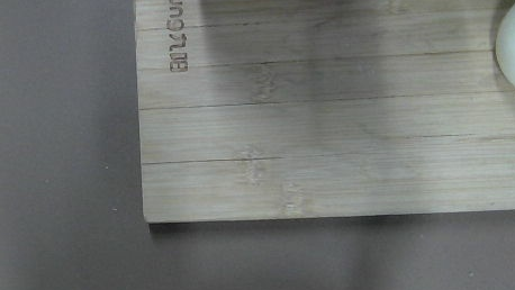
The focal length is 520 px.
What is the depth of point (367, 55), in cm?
28.6
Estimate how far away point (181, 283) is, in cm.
30.5
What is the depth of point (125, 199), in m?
0.31
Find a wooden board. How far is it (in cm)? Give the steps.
Pixel: (359, 98)
Edges: (137, 56), (493, 56)
Span in the image = 493 - 137 = 356 px
Physical span ≈ 19.4 cm
Depth = focal length · physical span / span in the image = 520 · 19.4 / 356 = 28.3 cm
